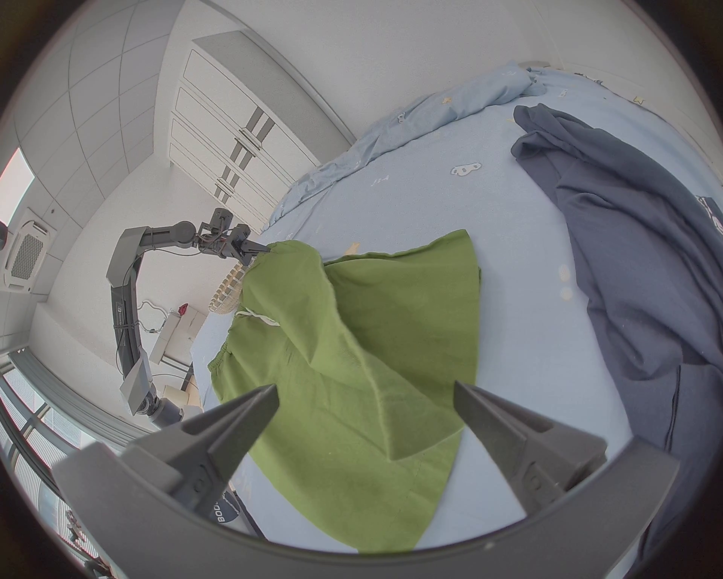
* **spatial distance the surface at (508, 344) to the surface at (337, 165):** 0.842 metres
* **more remote of the surface at (211, 205) and the surface at (508, 344):** the surface at (211, 205)
* **camera range to the surface at (301, 126):** 1.127 metres
* **the surface at (412, 323) range from camera:** 0.157 metres
* **which farther the surface at (329, 134) vs the surface at (337, 165):** the surface at (329, 134)
* **the surface at (342, 400) observed depth:** 0.168 metres
